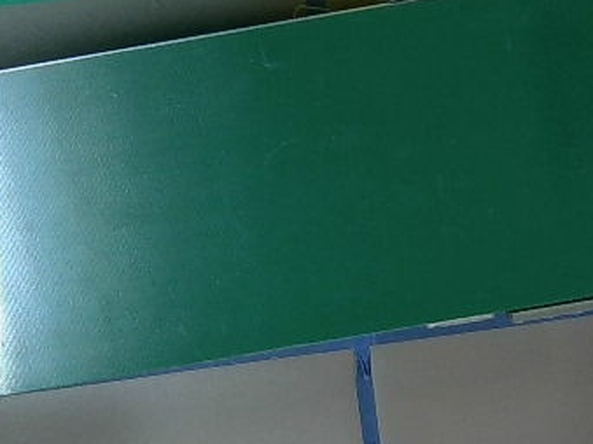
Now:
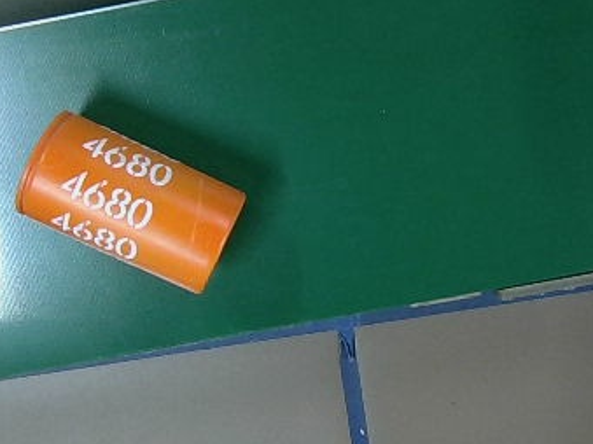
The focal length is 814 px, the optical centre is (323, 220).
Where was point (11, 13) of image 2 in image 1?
[50, 48]
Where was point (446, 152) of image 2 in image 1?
[464, 185]
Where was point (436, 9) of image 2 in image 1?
[456, 52]
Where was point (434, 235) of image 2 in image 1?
[451, 261]
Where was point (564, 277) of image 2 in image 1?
[572, 302]
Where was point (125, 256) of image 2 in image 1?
moved
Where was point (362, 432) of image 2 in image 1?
out of view
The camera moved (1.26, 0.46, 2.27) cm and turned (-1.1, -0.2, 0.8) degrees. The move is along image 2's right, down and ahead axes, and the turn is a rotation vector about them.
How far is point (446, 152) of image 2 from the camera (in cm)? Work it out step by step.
In image 1: (464, 185)
Lens distortion: small
Corrected for the turn = (464, 185) rotated by (1.1, 0.2, -0.8) degrees = (466, 167)
Parallax in x = 466 - 446 = 20 px
Pixels from centre = 466 - 323 = 143 px
Depth = (focal length * move right - pixels from centre * move ahead) / parallax = (814 * 1.26 - 143 * 2.27) / 20 = (1025.64 - 324.61) / 20 = 701.03 / 20 = 35.1 cm
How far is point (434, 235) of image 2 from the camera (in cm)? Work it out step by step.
In image 1: (451, 261)
Lens distortion: small
Corrected for the turn = (451, 261) rotated by (1.1, 0.2, -0.8) degrees = (454, 244)
Parallax in x = 454 - 434 = 20 px
Pixels from centre = 454 - 323 = 131 px
Depth = (focal length * move right - pixels from centre * move ahead) / parallax = (814 * 1.26 - 131 * 2.27) / 20 = (1025.64 - 297.37) / 20 = 728.27 / 20 = 36.4 cm
